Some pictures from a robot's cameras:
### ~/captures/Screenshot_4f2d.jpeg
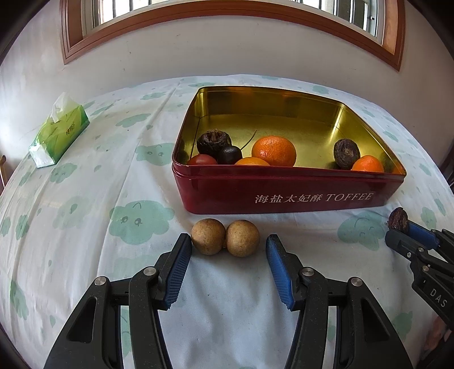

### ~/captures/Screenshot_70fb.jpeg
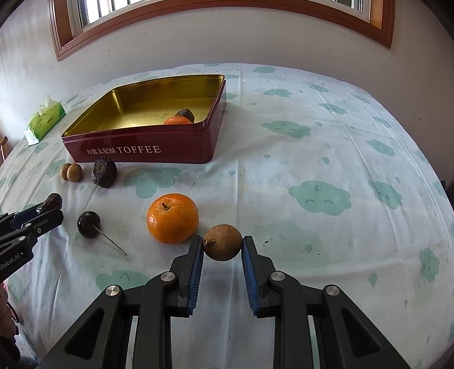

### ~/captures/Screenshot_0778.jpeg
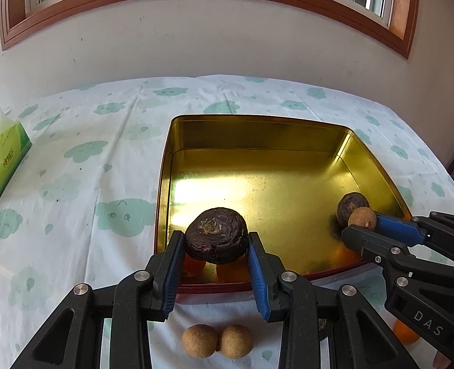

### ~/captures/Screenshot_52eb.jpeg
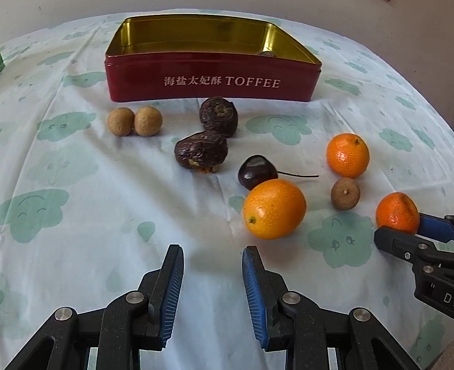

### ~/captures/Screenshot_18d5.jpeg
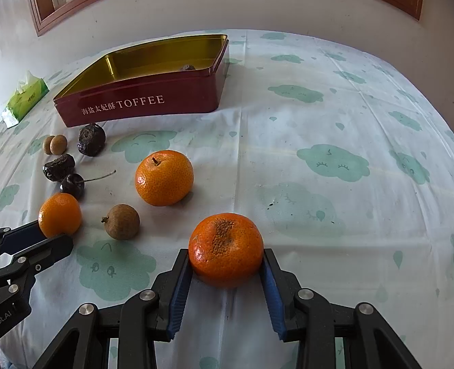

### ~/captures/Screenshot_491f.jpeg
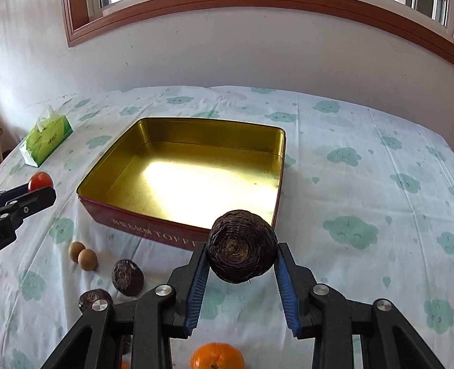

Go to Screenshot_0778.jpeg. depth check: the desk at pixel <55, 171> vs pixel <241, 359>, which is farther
the desk at pixel <55, 171>
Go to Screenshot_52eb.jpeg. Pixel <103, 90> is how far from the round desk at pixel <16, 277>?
My estimate is 210 millimetres.
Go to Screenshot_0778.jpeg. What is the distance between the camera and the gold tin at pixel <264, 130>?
Close to 238 millimetres.
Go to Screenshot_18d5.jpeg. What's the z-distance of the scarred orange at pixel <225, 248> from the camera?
Depth: 98 millimetres.
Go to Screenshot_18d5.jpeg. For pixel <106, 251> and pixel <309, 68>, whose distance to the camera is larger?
Pixel <309, 68> is deeper.
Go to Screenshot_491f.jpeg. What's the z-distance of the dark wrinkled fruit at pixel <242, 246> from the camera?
The dark wrinkled fruit at pixel <242, 246> sits about 107 millimetres away.
